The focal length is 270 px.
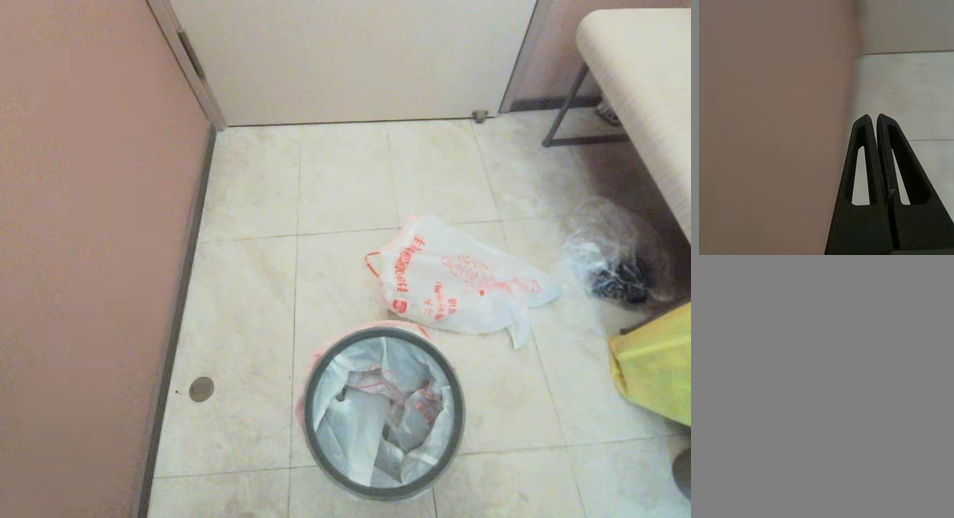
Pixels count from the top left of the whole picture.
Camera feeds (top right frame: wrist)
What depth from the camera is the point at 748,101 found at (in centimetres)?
35.8

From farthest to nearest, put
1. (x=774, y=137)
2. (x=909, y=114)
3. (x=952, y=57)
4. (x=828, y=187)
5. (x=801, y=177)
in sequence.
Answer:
1. (x=952, y=57)
2. (x=909, y=114)
3. (x=828, y=187)
4. (x=801, y=177)
5. (x=774, y=137)

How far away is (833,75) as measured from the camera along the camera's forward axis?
79.3 cm

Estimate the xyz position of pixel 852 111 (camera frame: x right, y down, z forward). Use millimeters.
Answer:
(104, -61, 1048)

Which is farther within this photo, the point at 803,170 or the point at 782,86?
the point at 803,170

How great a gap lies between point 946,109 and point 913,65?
0.964 feet

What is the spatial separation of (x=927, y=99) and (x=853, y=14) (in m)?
0.458

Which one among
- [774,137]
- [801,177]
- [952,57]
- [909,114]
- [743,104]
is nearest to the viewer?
[743,104]

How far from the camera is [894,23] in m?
1.117

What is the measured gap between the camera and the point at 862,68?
122.4cm

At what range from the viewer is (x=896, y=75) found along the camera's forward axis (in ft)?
3.759

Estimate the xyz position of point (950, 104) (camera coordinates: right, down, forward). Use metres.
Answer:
(0.464, -0.086, 0.981)

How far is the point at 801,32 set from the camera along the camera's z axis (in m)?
0.544

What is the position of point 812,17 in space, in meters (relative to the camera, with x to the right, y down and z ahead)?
(-0.030, -0.246, 0.620)

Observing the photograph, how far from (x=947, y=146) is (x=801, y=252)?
594 mm

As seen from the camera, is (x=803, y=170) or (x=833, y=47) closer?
(x=803, y=170)

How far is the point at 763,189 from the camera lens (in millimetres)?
393

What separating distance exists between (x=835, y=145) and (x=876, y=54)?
0.640 m

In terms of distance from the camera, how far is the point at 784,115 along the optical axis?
45.5 centimetres

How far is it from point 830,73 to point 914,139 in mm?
378

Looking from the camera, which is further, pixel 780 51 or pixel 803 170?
pixel 803 170

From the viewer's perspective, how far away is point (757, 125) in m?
0.377

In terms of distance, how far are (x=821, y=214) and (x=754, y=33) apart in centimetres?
44.1
